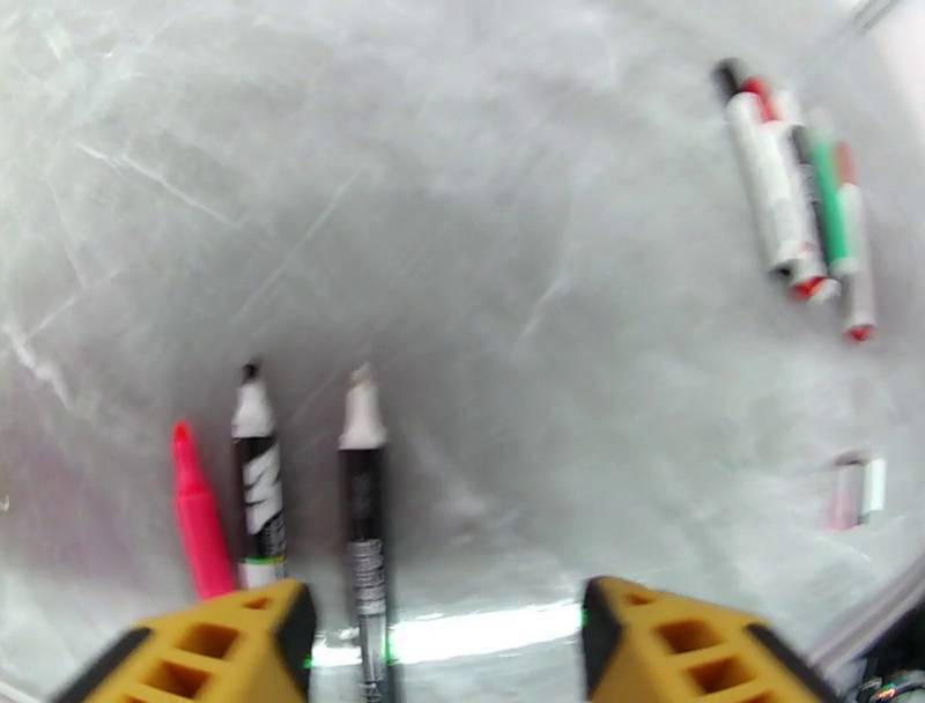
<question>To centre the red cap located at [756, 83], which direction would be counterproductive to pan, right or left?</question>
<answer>Left.</answer>
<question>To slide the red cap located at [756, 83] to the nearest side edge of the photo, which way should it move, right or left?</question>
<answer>Right.</answer>
